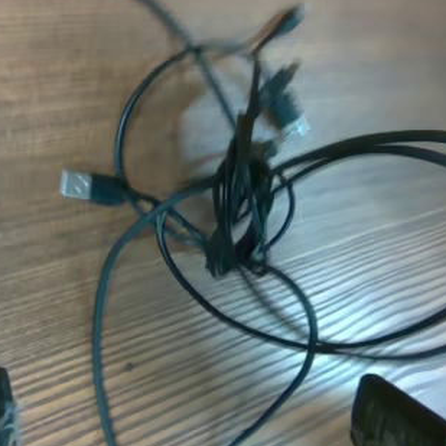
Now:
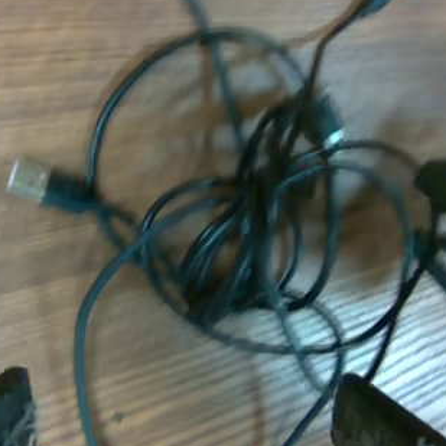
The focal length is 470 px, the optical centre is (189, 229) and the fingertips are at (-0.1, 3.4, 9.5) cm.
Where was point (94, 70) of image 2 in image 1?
[105, 87]
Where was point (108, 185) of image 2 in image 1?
[133, 180]
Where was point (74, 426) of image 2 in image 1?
[89, 377]
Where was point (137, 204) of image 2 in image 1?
[155, 191]
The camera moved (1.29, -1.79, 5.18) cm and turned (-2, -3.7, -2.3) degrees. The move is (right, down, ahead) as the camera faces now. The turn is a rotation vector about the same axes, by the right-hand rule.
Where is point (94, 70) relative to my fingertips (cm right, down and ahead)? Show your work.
Match in image 1: (105, 87)
Lens distortion: small
With the camera's turn undone = (105, 87) rotated by (2, 3.7, 2.3) degrees = (141, 68)
Disparity in x = 141 - 94 = 47 px
Pixels from centre = 141 - 189 = -48 px
Depth = (focal length · move right - pixels from centre · move ahead) / disparity = (470 · 1.29 - (-48) · 5.18) / 47 = (606.3 - (-248.64)) / 47 = 854.94 / 47 = 18.2 cm
Right of the camera = (x - centre x) · depth / focal length = (94 - 189) · 18.2 / 470 = -3.7 cm
Down from the camera = (y - centre y) · depth / focal length = (70 - 229) · 18.2 / 470 = -6.2 cm
From the fingertips = (right, down, depth) - fingertips = (-3.7, -6.2, 18.2) - (-0.1, 3.4, 9.5) = (-3.6, -9.6, 8.7) cm
Is that point where the fingertips would close? no
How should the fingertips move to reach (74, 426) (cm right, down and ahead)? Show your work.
Match in image 1: (89, 377)
Lens distortion: small
With the camera's turn undone = (89, 377) rotated by (2, 3.7, 2.3) degrees = (116, 354)
Disparity in y = 354 - 426 = -72 px
Pixels from centre = 354 - 229 = 125 px
Depth = (focal length · move down - pixels from centre · move ahead) / disparity = (470 · (-1.79) - 125 · 5.18) / (-72) = (-841.3 - 647.5) / (-72) = -1488.8 / (-72) = 20.7 cm
Right of the camera = (x - centre x) · depth / focal length = (74 - 189) · 20.7 / 470 = -5.1 cm
Down from the camera = (y - centre y) · depth / focal length = (426 - 229) · 20.7 / 470 = 8.7 cm
From the fingertips = (right, down, depth) - fingertips = (-5.1, 8.7, 20.7) - (-0.1, 3.4, 9.5) = (-5.0, 5.3, 11.2) cm
Is that point where the fingertips would close? no
